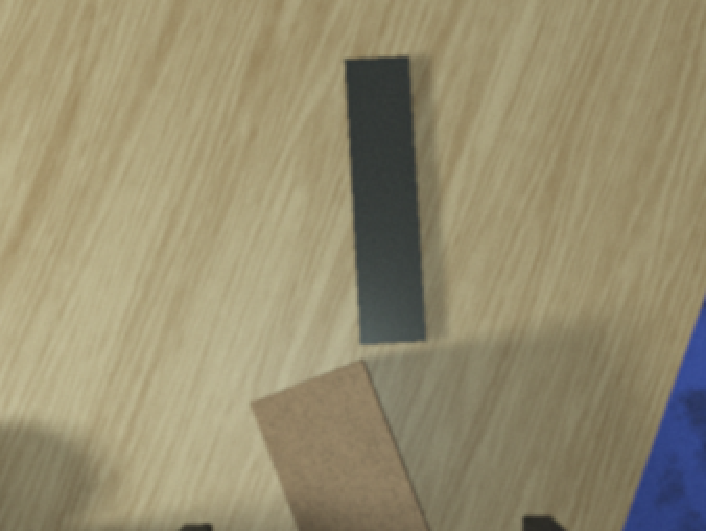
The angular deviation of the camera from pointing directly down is 8°.
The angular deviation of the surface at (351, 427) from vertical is 39°.
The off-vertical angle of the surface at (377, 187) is 90°.
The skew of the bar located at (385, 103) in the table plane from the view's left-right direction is 87°.
